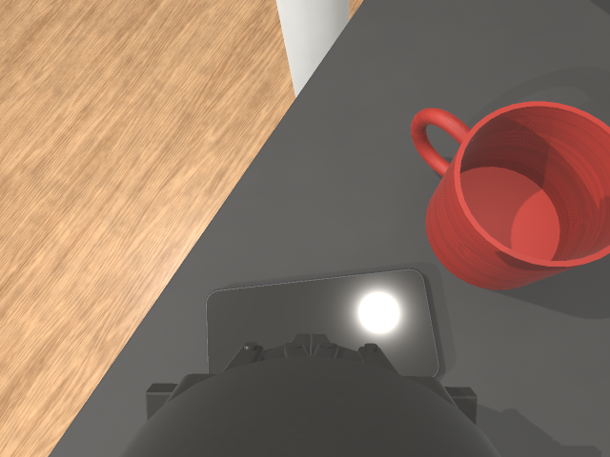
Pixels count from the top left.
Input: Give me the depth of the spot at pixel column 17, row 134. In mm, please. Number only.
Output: 1295
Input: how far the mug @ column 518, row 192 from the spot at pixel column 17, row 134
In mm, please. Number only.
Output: 1473
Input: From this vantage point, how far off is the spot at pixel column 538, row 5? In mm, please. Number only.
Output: 337
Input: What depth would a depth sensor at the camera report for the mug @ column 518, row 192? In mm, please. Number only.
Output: 292
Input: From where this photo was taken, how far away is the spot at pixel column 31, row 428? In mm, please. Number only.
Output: 1043
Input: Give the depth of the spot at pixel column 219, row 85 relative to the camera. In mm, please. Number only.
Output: 1275
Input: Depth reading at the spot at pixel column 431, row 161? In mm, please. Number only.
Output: 284
